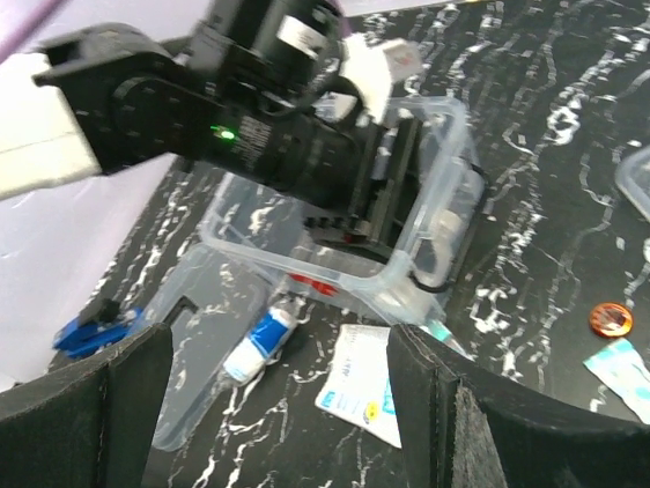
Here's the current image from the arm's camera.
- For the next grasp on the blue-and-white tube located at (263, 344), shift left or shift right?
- With respect to the fingers, the blue-and-white tube located at (263, 344) is located on the left.
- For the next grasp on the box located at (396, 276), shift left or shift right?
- With respect to the fingers, the box located at (396, 276) is located on the right.
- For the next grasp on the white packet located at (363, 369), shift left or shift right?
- With respect to the fingers, the white packet located at (363, 369) is located on the right.
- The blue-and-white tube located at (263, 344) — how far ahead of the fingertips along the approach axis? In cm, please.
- The gripper's remaining advance to be level with the blue-and-white tube located at (263, 344) is 16.0 cm.
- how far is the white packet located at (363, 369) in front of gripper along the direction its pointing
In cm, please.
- Moving straight along its axis, the tool tip reaches the level of the white packet located at (363, 369) after 10.8 cm.
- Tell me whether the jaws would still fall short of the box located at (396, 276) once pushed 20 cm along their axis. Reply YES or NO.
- NO
